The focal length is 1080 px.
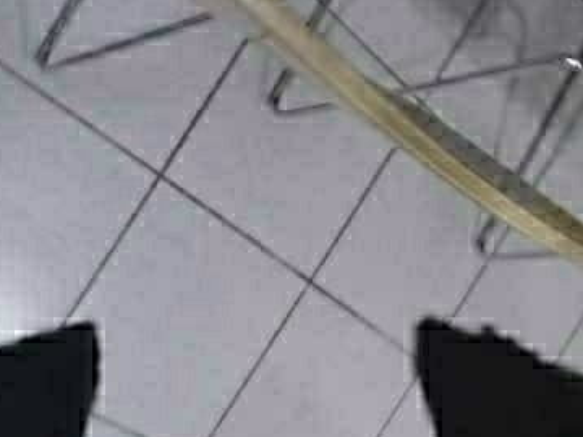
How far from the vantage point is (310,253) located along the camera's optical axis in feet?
4.37

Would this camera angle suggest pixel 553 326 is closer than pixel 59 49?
No

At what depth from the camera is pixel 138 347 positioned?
4.051 ft

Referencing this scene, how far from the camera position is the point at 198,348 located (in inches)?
50.40

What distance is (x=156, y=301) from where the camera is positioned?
1.23m

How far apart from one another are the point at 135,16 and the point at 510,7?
0.45 metres

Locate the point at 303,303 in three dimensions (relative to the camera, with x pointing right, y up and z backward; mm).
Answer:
(15, -107, -1348)

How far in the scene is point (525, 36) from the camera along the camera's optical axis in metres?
1.31

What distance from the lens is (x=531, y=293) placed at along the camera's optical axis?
57.98 inches

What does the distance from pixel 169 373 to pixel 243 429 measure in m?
0.14

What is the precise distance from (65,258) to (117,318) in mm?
108

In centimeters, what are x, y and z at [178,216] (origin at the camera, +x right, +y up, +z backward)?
(-12.7, 0.3, -121.5)

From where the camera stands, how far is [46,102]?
110.3 centimetres

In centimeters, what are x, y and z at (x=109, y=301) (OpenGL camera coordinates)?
(-20.5, -9.4, -119.9)

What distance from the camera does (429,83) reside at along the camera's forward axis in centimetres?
124.5

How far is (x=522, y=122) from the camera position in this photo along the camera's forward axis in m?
1.34

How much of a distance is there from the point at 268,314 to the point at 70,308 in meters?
0.26

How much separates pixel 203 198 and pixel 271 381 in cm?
27.3

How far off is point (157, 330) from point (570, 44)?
2.043 feet
